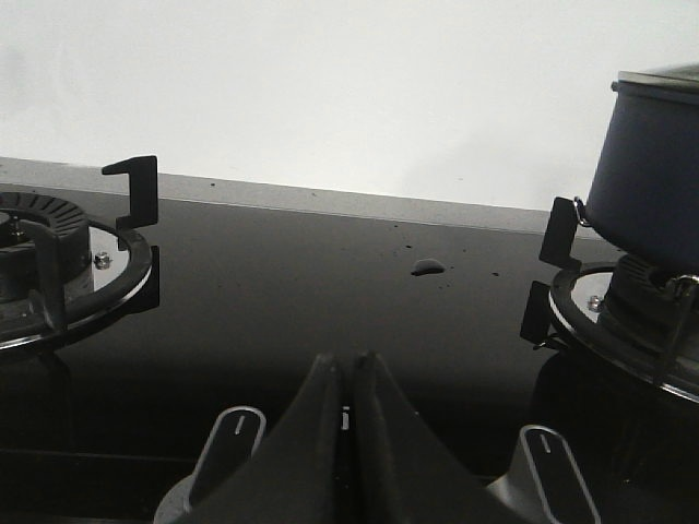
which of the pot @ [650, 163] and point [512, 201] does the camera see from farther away point [512, 201]
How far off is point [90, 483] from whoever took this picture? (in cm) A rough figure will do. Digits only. 19
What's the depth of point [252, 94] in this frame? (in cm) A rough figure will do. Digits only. 53
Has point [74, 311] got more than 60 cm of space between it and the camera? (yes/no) no
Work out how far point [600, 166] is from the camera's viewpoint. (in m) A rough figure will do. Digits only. 0.33
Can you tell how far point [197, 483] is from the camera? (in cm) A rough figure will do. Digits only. 15
